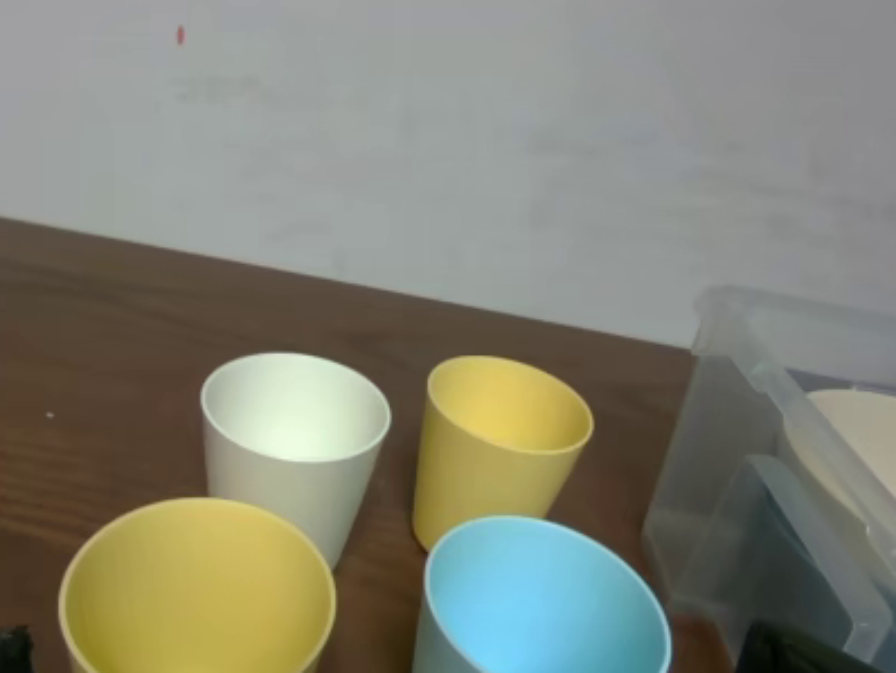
Question: Which edge of the blue cup near [543, 638], left or right as the camera sees it, should a person grab to hold it at the end farthest from the gripper?
Answer: right

Question: A stop to keep the blue cup near [543, 638] from being shoved away by the gripper should go on which side of the blue cup near [543, 638], left or right, in the camera's view?
Answer: right

